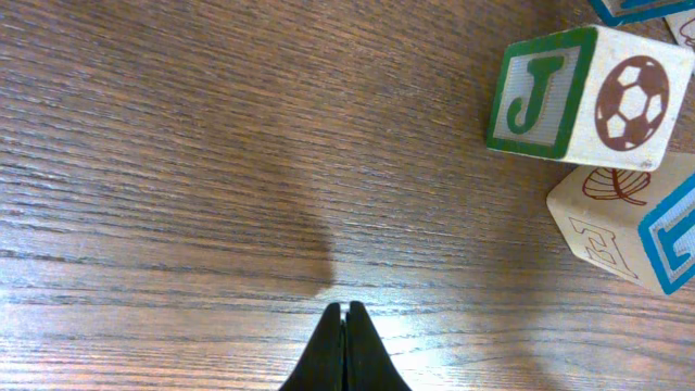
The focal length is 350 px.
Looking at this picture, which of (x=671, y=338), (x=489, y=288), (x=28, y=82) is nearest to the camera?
(x=28, y=82)

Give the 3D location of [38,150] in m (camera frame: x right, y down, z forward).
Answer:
(-0.071, -0.011, 0.080)

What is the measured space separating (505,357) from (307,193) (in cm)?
10.1

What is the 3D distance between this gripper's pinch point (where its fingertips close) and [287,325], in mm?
22

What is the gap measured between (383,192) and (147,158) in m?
0.063

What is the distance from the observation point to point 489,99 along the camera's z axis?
10.7 cm

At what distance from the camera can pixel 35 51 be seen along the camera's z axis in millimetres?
76

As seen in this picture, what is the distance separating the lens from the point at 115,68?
80 millimetres

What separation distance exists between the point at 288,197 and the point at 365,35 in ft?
0.157

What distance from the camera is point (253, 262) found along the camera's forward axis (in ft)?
0.326

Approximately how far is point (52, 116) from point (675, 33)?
18.1 centimetres

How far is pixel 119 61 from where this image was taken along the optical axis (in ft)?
0.263

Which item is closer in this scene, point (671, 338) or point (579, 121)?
point (579, 121)

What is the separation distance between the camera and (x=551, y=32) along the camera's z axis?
10.7 cm

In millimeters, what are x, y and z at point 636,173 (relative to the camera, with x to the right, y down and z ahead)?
(83, -7, 101)

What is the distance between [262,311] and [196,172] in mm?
44

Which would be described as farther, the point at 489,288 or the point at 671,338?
the point at 671,338

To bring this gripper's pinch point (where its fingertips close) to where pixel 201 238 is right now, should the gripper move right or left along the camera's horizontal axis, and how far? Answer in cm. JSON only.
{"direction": "left", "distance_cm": 3.8}

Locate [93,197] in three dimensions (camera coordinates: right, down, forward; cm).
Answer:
(-6.2, 0.0, 8.5)

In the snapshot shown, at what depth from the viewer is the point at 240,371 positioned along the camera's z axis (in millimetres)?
106

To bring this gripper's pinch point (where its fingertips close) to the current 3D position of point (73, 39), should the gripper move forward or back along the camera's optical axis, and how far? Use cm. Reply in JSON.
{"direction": "back", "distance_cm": 1.8}

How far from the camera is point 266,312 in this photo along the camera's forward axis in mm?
104

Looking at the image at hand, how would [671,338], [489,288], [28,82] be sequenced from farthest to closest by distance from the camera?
[671,338] > [489,288] > [28,82]

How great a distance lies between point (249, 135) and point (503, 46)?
0.257 feet

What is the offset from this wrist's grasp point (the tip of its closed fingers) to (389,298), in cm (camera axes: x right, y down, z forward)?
(1.4, -0.1, 1.8)

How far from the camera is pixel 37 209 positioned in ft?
0.270

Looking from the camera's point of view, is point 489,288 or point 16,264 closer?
point 16,264
